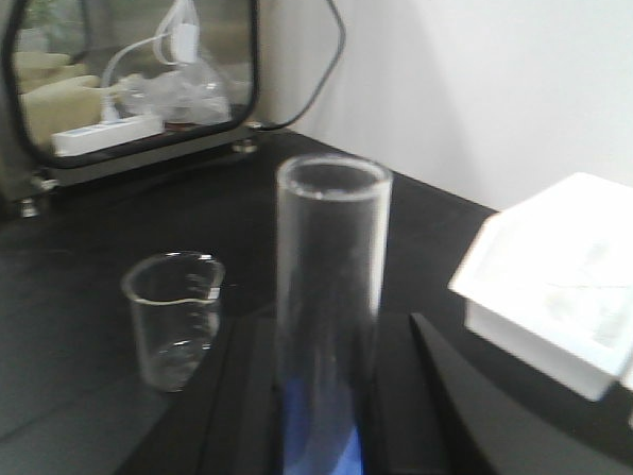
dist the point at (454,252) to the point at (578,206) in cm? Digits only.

17.0

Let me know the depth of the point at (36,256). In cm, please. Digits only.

68.5

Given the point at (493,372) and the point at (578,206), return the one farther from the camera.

point at (578,206)

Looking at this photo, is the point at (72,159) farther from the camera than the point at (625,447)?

Yes.

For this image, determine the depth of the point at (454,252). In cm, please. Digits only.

71.6

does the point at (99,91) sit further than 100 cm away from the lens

No.

